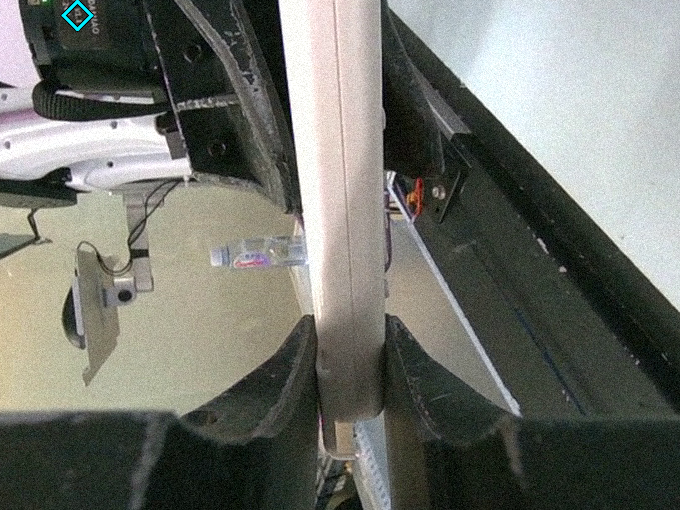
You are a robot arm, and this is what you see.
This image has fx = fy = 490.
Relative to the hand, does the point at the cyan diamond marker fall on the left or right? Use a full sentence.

To grasp the point at the cyan diamond marker, the jaws have to slide left.

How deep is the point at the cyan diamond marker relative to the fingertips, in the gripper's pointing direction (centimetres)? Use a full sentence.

The fingertips would come level with the point at the cyan diamond marker after a forward move of 13.2 centimetres.

